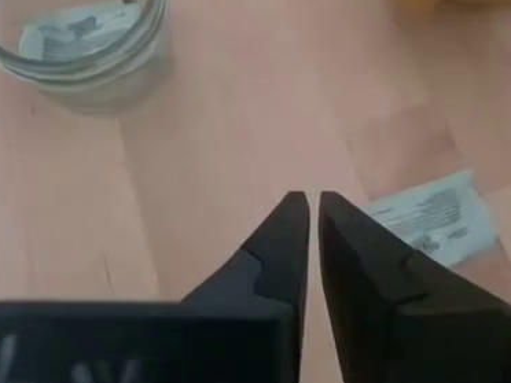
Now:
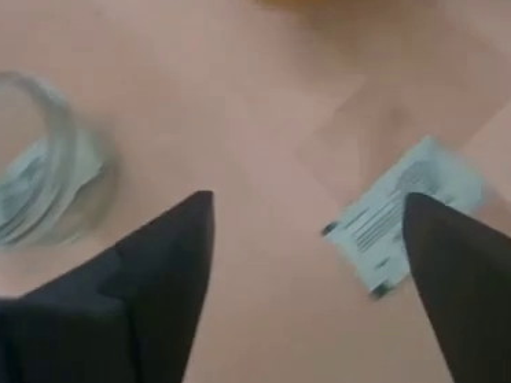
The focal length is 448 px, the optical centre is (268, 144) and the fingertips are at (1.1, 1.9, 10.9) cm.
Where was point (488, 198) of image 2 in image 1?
[497, 246]
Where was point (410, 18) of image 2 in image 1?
[485, 63]
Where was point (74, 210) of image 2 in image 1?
[114, 86]
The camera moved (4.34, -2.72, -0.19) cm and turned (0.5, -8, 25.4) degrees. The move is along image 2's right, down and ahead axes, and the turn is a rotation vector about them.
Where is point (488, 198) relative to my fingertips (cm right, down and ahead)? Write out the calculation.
Same point in image 1: (497, 246)
Lens distortion: small
Without the rotation = (497, 246) rotated by (-0.5, 8, -25.4) degrees = (607, 127)
Parallax in x = 607 - 488 = 119 px
Pixels from centre = 607 - 268 = 339 px
Depth = (focal length * move right - pixels from centre * move ahead) / parallax = (448 * 4.34 - 339 * (-0.19)) / 119 = (1944.32 - (-64.41)) / 119 = 2008.73 / 119 = 16.9 cm
Right of the camera = (x - centre x) * depth / focal length = (488 - 268) * 16.9 / 448 = 8.3 cm
Down from the camera = (y - centre y) * depth / focal length = (198 - 144) * 16.9 / 448 = 2.0 cm
From the fingertips = (right, down, depth) - fingertips = (8.3, 2.0, 16.9) - (1.1, 1.9, 10.9) = (7.2, 0.1, 6.0) cm
Between the fingers? no
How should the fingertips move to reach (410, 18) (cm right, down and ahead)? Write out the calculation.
Same point in image 1: (485, 63)
Lens distortion: small
Without the rotation = (485, 63) rotated by (-0.5, 8, -25.4) degrees = (504, -45)
Parallax in x = 504 - 410 = 94 px
Pixels from centre = 504 - 268 = 236 px
Depth = (focal length * move right - pixels from centre * move ahead) / parallax = (448 * 4.34 - 236 * (-0.19)) / 94 = (1944.32 - (-44.84)) / 94 = 1989.16 / 94 = 21.2 cm
Right of the camera = (x - centre x) * depth / focal length = (410 - 268) * 21.2 / 448 = 6.7 cm
Down from the camera = (y - centre y) * depth / focal length = (18 - 144) * 21.2 / 448 = -6.0 cm
From the fingertips = (right, down, depth) - fingertips = (6.7, -6.0, 21.2) - (1.1, 1.9, 10.9) = (5.6, -7.9, 10.3) cm
Between the fingers? no
